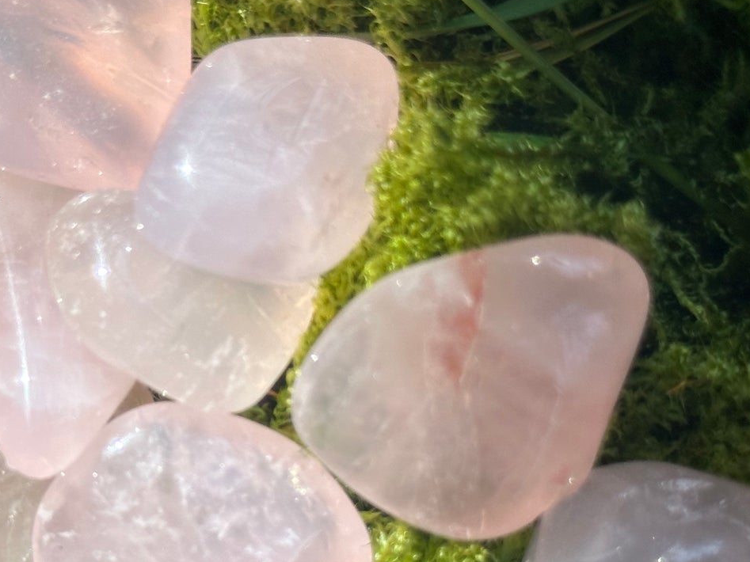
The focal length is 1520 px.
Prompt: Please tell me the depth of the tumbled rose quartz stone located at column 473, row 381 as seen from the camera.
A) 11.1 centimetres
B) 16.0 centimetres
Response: A

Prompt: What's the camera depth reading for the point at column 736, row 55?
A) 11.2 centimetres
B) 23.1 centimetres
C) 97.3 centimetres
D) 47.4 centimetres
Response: A

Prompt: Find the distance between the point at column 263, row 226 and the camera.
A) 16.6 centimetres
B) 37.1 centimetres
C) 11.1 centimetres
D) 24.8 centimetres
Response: C

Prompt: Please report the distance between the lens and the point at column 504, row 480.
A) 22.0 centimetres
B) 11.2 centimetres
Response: B

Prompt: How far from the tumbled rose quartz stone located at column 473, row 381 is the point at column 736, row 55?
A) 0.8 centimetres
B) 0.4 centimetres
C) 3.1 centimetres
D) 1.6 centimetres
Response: C

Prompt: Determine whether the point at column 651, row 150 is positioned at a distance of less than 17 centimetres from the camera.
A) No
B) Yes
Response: B

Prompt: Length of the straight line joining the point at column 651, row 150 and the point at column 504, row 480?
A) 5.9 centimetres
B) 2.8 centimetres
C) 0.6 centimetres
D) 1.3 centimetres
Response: B

